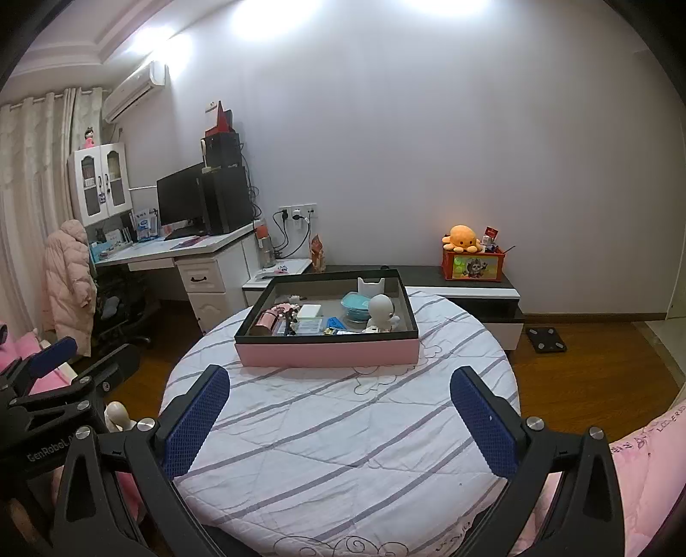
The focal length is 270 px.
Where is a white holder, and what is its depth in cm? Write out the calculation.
Pixel: (370, 285)
Opposite edges: (357, 287), (384, 288)
Size in the image = √((384 − 357)² + (288 − 287)²) = 27 px
Real size ≈ 5.3 cm
Depth = focal length × real size / size in the image = 270 × 5.3 / 27 = 53.0 cm
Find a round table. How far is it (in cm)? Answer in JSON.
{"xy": [344, 429], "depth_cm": 28.7}
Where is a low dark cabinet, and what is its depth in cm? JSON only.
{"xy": [470, 296], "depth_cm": 114.9}
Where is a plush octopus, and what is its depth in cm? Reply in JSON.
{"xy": [464, 239], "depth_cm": 120.3}
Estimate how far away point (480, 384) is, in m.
0.087
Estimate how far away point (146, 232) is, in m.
1.842
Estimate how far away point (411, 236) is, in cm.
146.9
